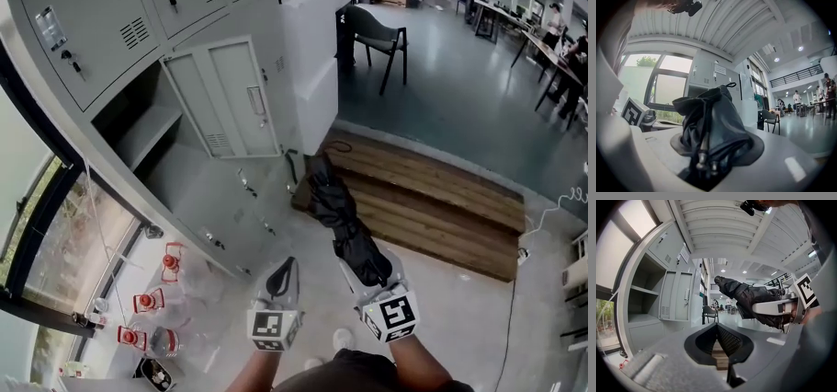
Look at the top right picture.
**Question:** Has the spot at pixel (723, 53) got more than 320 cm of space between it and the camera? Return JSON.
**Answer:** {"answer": false}

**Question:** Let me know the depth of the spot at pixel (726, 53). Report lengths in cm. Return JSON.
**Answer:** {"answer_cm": 164.0}

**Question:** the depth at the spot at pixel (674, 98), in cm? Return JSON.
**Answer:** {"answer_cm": 111.0}

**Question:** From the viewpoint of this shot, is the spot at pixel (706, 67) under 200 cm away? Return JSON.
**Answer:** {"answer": true}

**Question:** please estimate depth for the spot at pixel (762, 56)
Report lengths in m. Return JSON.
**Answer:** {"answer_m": 3.215}

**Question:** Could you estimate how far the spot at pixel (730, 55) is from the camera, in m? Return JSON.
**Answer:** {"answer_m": 1.723}

